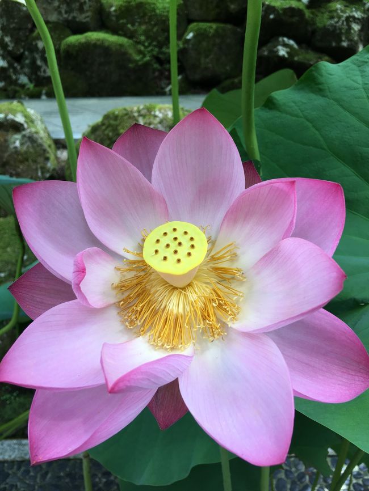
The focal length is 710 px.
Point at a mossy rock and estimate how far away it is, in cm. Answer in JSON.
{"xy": [129, 118], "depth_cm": 218.1}
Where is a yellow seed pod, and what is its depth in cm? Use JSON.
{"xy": [175, 250], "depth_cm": 40.4}
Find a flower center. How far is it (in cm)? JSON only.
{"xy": [179, 287], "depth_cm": 44.7}
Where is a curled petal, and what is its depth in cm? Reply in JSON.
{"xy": [78, 420], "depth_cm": 36.6}
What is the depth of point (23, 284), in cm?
40.6
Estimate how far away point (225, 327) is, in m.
0.41
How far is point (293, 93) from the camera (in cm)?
50.5
